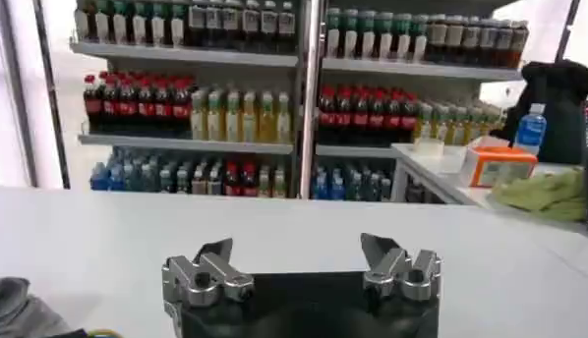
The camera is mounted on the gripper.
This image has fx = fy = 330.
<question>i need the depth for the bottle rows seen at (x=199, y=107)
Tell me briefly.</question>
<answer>From the lens, the bottle rows seen at (x=199, y=107) is about 1.351 metres away.</answer>
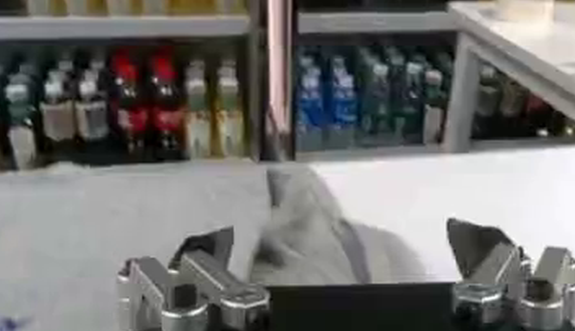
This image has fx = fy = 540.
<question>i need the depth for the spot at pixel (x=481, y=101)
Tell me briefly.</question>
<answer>From the lens, the spot at pixel (x=481, y=101) is about 1.289 metres away.</answer>
